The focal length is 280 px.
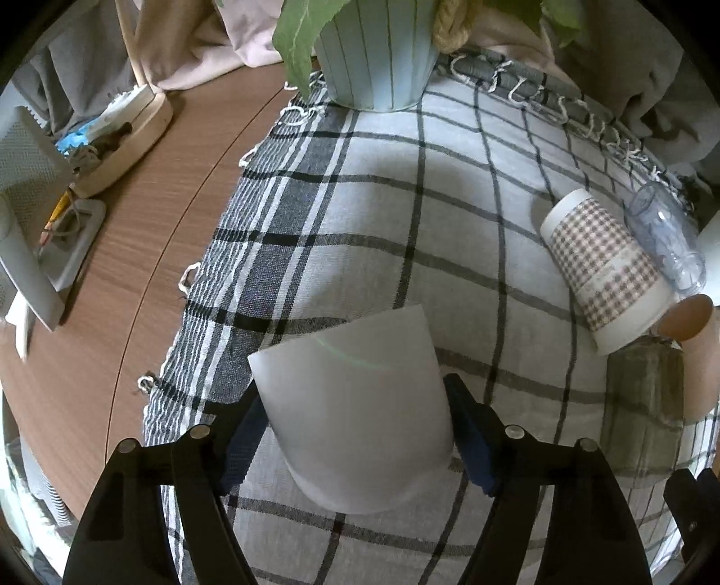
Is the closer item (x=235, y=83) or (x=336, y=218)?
(x=336, y=218)

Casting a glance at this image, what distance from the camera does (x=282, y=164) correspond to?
0.613ft

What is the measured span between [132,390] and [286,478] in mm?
124

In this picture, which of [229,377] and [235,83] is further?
[235,83]

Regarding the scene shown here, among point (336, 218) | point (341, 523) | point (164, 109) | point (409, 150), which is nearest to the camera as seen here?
point (341, 523)

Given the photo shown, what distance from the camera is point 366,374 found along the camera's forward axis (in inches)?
3.21

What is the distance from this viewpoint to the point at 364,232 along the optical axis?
16.5 cm

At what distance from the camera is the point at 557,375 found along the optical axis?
13.6 cm

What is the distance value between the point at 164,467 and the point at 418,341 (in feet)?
0.30

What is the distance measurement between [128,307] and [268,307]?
0.413 feet

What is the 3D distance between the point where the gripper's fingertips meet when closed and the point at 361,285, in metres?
0.05

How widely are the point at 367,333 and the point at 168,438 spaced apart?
144 mm

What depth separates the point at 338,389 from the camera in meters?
0.08

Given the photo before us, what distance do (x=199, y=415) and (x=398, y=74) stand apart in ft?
0.94

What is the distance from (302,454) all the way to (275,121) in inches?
10.68

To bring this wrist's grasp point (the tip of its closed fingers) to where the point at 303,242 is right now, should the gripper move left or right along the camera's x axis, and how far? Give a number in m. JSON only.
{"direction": "left", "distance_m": 0.032}

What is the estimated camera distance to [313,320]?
0.482 ft

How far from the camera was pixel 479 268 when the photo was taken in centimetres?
15.8

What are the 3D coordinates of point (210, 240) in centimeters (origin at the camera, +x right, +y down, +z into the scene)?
(-10.3, -4.6, 17.3)

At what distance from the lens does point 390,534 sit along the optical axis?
0.11 m

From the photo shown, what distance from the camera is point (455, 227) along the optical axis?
168mm

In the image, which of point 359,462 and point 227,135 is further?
point 227,135

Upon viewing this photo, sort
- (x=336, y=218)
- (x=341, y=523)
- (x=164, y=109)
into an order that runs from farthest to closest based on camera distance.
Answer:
(x=164, y=109) > (x=336, y=218) > (x=341, y=523)

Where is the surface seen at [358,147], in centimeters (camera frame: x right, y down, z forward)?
(0.1, -12.4, 19.3)

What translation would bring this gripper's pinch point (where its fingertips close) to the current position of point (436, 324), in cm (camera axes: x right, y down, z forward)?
(4.4, -2.4, 1.6)

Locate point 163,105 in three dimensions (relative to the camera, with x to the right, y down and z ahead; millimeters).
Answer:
(-238, -245, 208)

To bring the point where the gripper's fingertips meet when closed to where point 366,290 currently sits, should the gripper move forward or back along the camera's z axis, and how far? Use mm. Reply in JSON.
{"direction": "forward", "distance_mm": 22}
